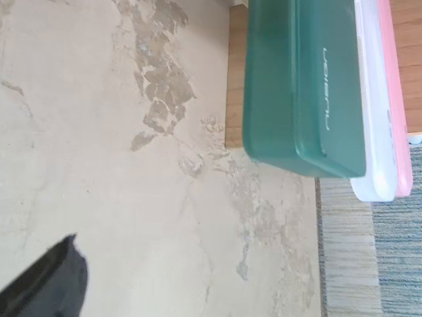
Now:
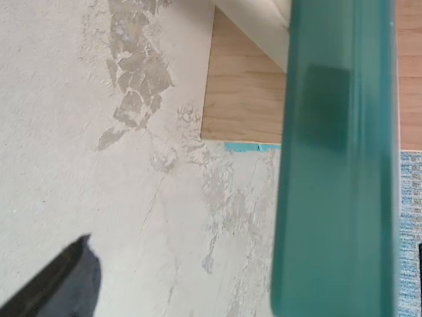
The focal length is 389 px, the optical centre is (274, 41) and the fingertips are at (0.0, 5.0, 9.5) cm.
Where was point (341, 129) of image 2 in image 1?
[282, 25]
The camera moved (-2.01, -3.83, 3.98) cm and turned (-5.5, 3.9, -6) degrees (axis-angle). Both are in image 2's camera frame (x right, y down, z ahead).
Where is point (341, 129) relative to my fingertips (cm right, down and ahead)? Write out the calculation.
Match in image 1: (282, 25)
Lens distortion: small
With the camera's turn undone = (282, 25) rotated by (5.5, -3.9, 6) degrees = (259, -13)
Shift in y = -13 - 129 = -142 px
Pixels from centre = -13 - 41 = -54 px
Depth = (focal length * move down - pixels from centre * move ahead) / shift = (389 * (-3.83) - (-54) * 3.98) / (-142) = (-1489.87 - (-214.92)) / (-142) = -1274.95 / (-142) = 9.0 cm
Right of the camera = (x - centre x) * depth / focal length = (341 - 274) * 9.0 / 389 = 1.6 cm
Down from the camera = (y - centre y) * depth / focal length = (129 - 41) * 9.0 / 389 = 2.0 cm
From the fingertips = (right, down, depth) - fingertips = (1.6, 2.0, 9.0) - (0.0, 5.0, 9.5) = (1.6, -3.0, -0.5) cm
If I closed now, would that point be between the fingertips? no
